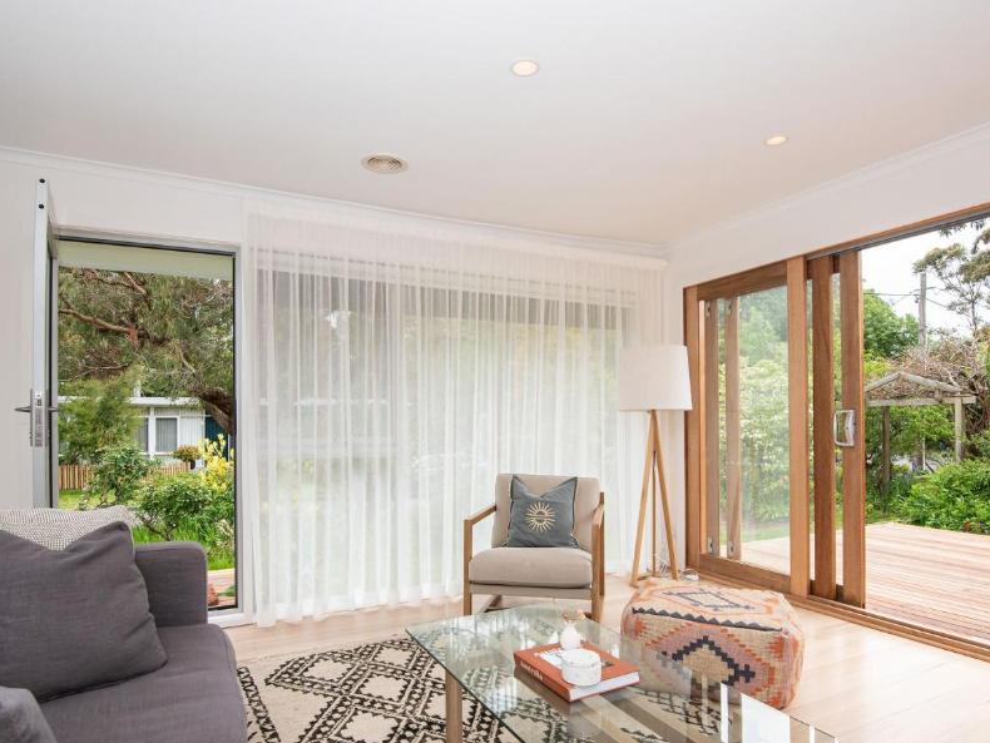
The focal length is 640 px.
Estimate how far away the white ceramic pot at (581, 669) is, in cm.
183.0
